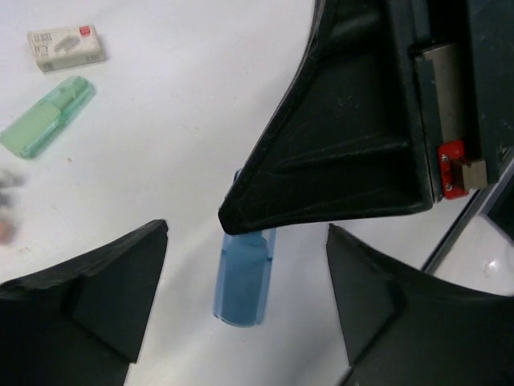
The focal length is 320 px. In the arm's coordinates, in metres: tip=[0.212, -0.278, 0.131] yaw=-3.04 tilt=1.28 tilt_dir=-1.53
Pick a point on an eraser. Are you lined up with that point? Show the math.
Eraser: at (66, 47)
Going straight down, the gripper lands at: (244, 231)
Error right in the picture ≈ -0.146 m
Error up in the picture ≈ 0.181 m
Picture right, in the arm's axes = (cos(yaw), sin(yaw)) = (cos(-3.04), sin(-3.04)) = (-0.995, -0.101)
Picture up, in the arm's axes = (-sin(yaw), cos(yaw)) = (0.101, -0.995)
Move = error right · picture right + error up · picture up = -0.146 · (-0.995, -0.101) + 0.181 · (0.101, -0.995) = (0.164, -0.165) m
Target = tip + move = (0.212, -0.278) + (0.164, -0.165) = (0.376, -0.443) m
Length of the move = √(0.164² + (-0.165)²) = 0.233 m
Lined up (within 0.02 m)? 0.233 ≥ 0.02, so no
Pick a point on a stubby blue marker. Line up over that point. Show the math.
Stubby blue marker: at (243, 281)
Going straight down, the gripper lands at: (244, 231)
Error right in the picture ≈ 0.001 m
Error up in the picture ≈ -0.022 m
Picture right, in the arm's axes = (cos(yaw), sin(yaw)) = (cos(-3.04), sin(-3.04)) = (-0.995, -0.101)
Picture up, in the arm's axes = (-sin(yaw), cos(yaw)) = (0.101, -0.995)
Move = error right · picture right + error up · picture up = 0.001 · (-0.995, -0.101) + (-0.022) · (0.101, -0.995) = (-0.003, 0.022) m
Target = tip + move = (0.212, -0.278) + (-0.003, 0.022) = (0.209, -0.256) m
Length of the move = √((-0.003)² + 0.022²) = 0.022 m
Lined up already (within 0.02 m)? 0.022 ≥ 0.02, so no
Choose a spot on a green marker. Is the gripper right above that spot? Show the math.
Green marker: at (46, 117)
Going straight down, the gripper lands at: (244, 231)
Error right in the picture ≈ -0.147 m
Error up in the picture ≈ 0.112 m
Picture right, in the arm's axes = (cos(yaw), sin(yaw)) = (cos(-3.04), sin(-3.04)) = (-0.995, -0.101)
Picture up, in the arm's axes = (-sin(yaw), cos(yaw)) = (0.101, -0.995)
Move = error right · picture right + error up · picture up = -0.147 · (-0.995, -0.101) + 0.112 · (0.101, -0.995) = (0.158, -0.097) m
Target = tip + move = (0.212, -0.278) + (0.158, -0.097) = (0.370, -0.375) m
Length of the move = √(0.158² + (-0.097)²) = 0.185 m
Lined up (within 0.02 m)? 0.185 ≥ 0.02, so no
